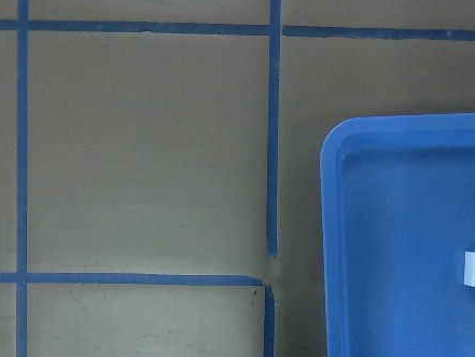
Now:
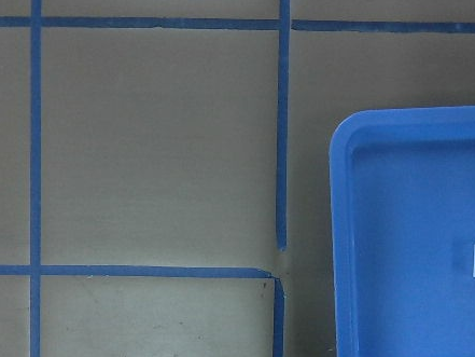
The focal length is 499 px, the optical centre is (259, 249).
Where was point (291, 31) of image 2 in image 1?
[282, 37]
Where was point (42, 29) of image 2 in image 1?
[29, 33]
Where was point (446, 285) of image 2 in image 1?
[437, 292]
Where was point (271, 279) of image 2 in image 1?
[262, 287]
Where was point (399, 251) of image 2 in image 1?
[390, 259]
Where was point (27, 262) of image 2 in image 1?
[13, 270]
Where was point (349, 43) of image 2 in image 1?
[341, 49]
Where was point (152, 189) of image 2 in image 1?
[141, 195]
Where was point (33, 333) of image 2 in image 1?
[20, 342]
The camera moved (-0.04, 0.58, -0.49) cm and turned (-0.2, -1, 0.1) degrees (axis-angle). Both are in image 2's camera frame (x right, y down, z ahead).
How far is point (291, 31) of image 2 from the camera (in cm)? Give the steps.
In image 1: (282, 37)
Lens distortion: small
Corrected for the turn = (282, 37) rotated by (0.2, 1, -0.1) degrees = (290, 35)
Disparity in y = 35 - 31 = 4 px, too small to triangulate
Depth ≈ 48.2 cm
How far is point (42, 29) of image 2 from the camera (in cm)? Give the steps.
In image 1: (29, 33)
Lens distortion: small
Corrected for the turn = (29, 33) rotated by (0.2, 1, -0.1) degrees = (39, 33)
Disparity in y = 33 - 29 = 4 px, too small to triangulate
Depth ≈ 48.3 cm
